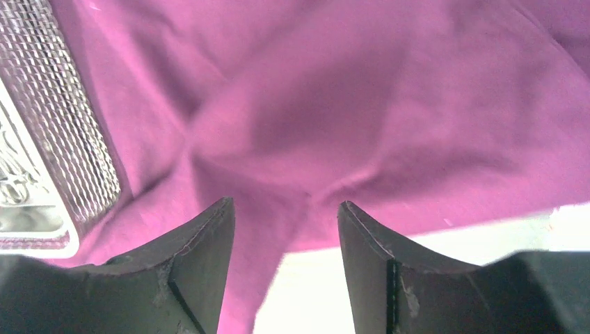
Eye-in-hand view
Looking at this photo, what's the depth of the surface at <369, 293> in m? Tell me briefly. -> Maybe 0.091 m.
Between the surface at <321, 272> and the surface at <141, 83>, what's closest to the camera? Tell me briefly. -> It's the surface at <141, 83>.
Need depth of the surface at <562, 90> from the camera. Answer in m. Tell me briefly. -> The depth is 0.185 m.
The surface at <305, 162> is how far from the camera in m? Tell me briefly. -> Roughly 0.231 m from the viewpoint.
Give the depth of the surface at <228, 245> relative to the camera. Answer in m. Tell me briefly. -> Looks like 0.135 m.
